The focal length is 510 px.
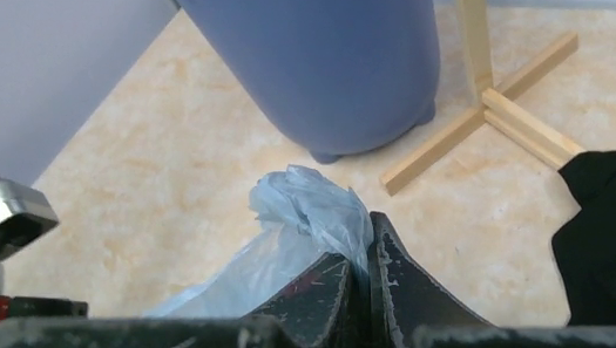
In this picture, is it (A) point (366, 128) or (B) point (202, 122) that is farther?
(B) point (202, 122)

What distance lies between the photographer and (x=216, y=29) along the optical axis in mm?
413

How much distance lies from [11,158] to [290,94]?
1.653 feet

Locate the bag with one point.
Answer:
(312, 204)

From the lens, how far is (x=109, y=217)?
64.6cm

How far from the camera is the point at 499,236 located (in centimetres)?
44.1

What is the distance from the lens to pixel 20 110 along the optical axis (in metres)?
0.766

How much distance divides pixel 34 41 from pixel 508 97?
0.652 m

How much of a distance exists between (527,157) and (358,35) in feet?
0.694

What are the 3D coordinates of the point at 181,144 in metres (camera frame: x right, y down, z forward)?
(-0.158, -0.038, 0.677)

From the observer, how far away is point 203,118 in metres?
0.691

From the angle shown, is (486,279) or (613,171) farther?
(486,279)

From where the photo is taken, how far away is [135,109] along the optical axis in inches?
29.92

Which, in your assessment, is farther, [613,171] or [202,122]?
[202,122]

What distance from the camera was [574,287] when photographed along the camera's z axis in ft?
1.259

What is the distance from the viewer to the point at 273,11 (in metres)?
0.372

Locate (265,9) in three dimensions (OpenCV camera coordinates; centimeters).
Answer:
(-3.0, -12.0, 37.3)

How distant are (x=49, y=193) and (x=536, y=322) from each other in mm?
618
